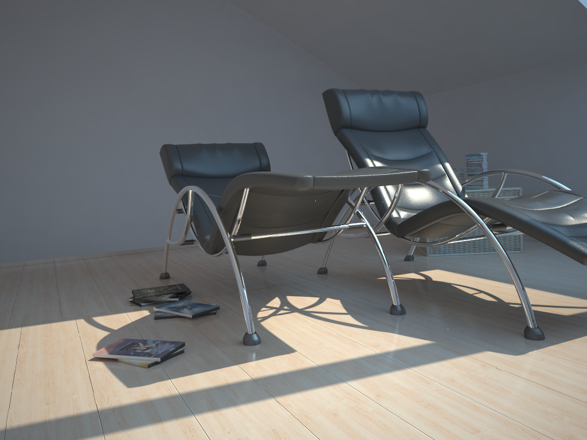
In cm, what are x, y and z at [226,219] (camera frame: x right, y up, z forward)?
(-33, 0, 251)

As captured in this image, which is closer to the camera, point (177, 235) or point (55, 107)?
point (55, 107)

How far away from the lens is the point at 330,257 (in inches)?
166

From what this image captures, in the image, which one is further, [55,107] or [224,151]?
[55,107]

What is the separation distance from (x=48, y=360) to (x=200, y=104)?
368 cm

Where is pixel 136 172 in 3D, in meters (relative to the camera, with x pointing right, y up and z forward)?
(-1.55, 0.47, 5.04)

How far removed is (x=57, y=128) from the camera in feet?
15.4

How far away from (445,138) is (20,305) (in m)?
4.29

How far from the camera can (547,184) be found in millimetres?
4406

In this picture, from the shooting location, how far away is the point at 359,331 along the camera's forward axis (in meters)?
2.22

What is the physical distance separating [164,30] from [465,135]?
3221 millimetres

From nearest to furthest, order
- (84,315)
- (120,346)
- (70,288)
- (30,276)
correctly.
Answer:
(120,346) → (84,315) → (70,288) → (30,276)

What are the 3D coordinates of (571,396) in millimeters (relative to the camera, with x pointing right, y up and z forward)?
(824, -522, 1505)

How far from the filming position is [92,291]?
336cm

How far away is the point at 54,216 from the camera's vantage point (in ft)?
15.5

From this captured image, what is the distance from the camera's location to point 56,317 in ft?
8.94

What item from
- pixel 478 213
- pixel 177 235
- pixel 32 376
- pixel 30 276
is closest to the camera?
pixel 32 376

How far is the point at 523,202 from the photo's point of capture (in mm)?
2387

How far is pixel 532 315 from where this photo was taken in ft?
6.65

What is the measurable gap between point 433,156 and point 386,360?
185 centimetres

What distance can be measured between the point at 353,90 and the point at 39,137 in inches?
118

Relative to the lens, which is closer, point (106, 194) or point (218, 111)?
point (106, 194)

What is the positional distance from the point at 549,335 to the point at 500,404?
71 centimetres
